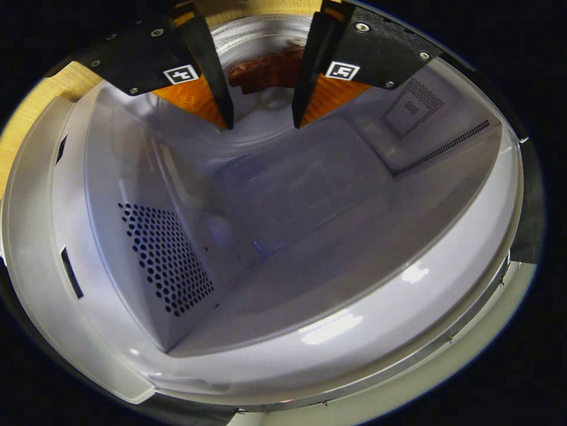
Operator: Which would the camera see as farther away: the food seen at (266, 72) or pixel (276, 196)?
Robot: pixel (276, 196)
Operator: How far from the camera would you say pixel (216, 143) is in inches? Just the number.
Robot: 8.6
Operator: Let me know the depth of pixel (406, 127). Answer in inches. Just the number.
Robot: 8.1
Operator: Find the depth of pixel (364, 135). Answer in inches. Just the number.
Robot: 10.7
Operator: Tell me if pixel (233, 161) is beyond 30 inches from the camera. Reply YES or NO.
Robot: NO
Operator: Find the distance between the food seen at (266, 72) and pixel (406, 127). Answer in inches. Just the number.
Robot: 8.5
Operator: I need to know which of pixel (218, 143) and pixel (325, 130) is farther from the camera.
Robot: pixel (325, 130)
